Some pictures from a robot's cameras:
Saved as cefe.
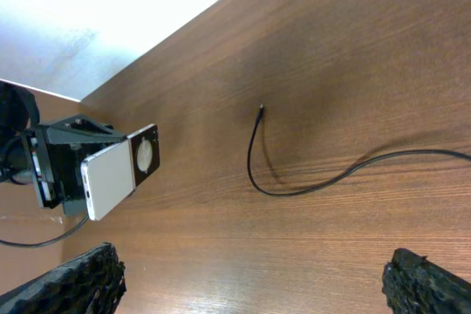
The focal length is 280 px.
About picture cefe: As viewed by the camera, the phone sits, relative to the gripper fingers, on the left.
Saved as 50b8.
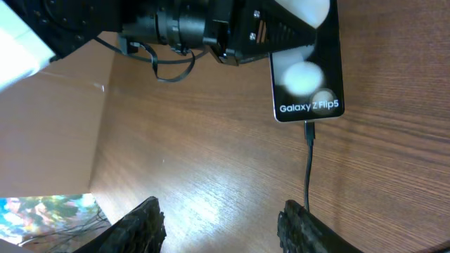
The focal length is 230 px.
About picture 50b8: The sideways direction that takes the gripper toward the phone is right.
